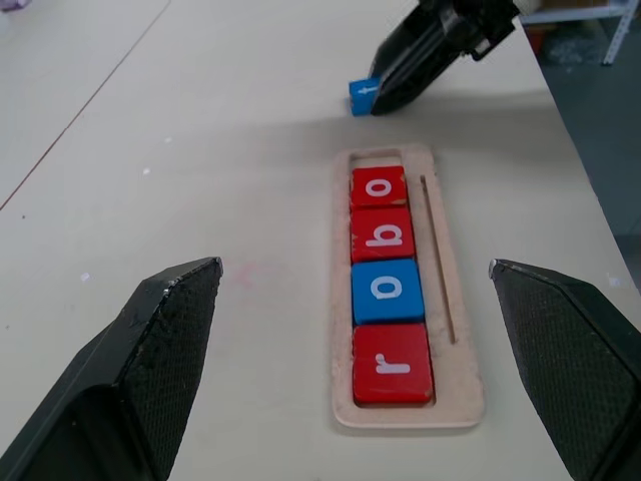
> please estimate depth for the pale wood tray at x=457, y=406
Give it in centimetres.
around 14.8 cm
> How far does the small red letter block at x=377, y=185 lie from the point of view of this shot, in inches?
around 8.6 in
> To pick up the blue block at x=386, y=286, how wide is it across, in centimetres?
around 3.0 cm
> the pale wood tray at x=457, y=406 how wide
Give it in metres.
around 0.059 m
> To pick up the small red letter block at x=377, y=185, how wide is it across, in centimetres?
around 2.9 cm
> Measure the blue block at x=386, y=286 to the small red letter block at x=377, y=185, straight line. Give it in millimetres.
around 64 mm
